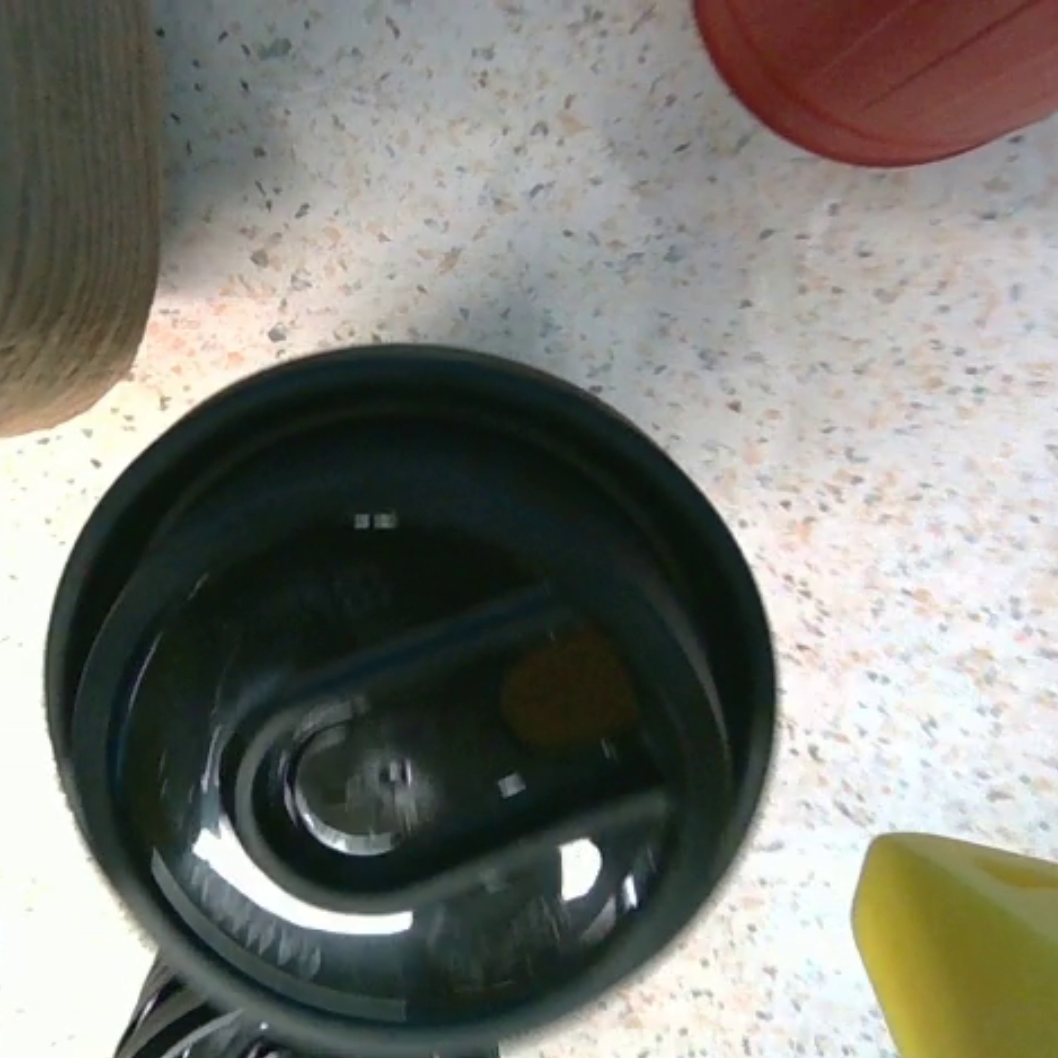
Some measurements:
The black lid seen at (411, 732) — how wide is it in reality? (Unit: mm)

79 mm wide.

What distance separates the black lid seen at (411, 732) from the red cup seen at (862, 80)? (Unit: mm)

About 141 mm, straight-line.

